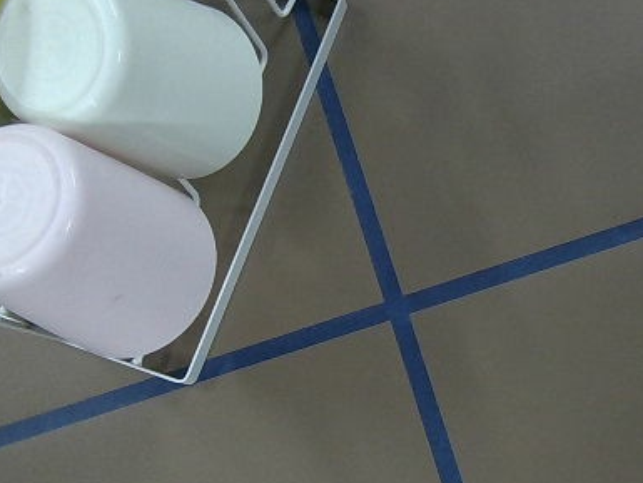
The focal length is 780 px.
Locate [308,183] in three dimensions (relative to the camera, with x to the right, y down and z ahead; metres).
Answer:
(-0.007, -0.031, 0.418)

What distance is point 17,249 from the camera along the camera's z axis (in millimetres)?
254

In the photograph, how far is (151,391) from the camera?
404 millimetres

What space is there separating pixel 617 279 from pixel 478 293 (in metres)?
0.070

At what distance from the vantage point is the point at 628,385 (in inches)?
14.39

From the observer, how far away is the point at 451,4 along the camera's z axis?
42.9 centimetres

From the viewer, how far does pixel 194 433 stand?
0.395 metres

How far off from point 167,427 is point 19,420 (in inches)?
3.10

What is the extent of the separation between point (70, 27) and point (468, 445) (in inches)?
9.87

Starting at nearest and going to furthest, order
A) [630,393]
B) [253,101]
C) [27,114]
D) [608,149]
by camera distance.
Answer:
[27,114], [253,101], [630,393], [608,149]

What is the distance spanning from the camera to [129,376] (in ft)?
1.340

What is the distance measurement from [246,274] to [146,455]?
0.341 ft

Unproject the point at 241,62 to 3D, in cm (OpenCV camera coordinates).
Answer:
(-3.2, -7.3, 32.7)

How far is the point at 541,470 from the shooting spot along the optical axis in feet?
1.191

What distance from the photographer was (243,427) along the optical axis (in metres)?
0.392

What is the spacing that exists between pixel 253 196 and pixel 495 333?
5.76 inches

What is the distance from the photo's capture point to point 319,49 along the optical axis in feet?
1.408

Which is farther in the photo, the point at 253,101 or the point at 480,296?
the point at 480,296

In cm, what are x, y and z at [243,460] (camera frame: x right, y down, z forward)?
(-3.9, 10.9, 38.8)

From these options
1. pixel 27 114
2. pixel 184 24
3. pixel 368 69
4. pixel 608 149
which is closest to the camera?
pixel 27 114

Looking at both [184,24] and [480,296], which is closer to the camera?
[184,24]

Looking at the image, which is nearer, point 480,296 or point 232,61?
point 232,61

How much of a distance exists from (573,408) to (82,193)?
0.246 meters
